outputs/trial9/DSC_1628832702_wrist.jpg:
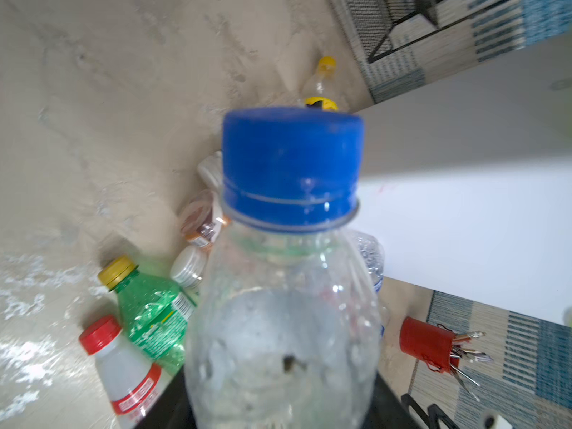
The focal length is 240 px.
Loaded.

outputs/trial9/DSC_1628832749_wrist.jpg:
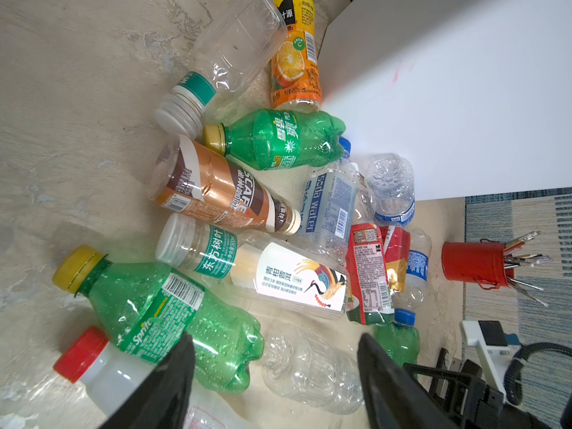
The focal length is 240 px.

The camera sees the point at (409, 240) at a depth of 15 inches.
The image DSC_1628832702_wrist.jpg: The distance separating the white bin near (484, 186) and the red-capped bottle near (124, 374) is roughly 15 inches.
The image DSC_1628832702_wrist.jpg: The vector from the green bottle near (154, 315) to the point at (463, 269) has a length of 16 inches.
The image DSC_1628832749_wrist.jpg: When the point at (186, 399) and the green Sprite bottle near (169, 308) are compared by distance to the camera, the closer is the point at (186, 399).
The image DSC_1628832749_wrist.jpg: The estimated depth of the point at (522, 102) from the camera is 9 inches.
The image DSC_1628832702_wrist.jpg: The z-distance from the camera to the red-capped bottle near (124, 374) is 9 inches.
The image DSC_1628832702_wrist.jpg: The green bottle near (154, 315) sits 9 inches from the camera.
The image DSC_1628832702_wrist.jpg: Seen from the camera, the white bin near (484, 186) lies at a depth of 9 inches.
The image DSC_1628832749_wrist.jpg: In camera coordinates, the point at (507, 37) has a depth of 7 inches.
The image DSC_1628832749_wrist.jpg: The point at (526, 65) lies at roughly 8 inches from the camera.
